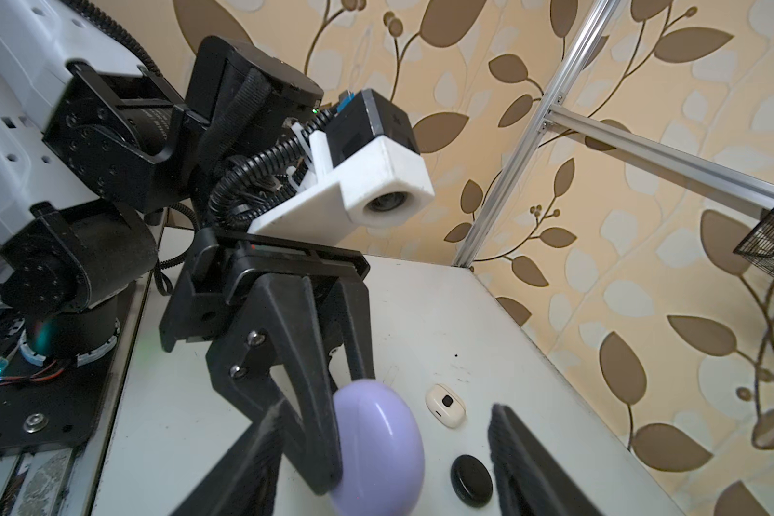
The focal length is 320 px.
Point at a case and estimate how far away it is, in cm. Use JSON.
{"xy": [378, 456], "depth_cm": 11.9}
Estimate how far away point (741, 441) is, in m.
0.465
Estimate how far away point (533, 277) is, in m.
0.769
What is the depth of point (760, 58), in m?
0.504
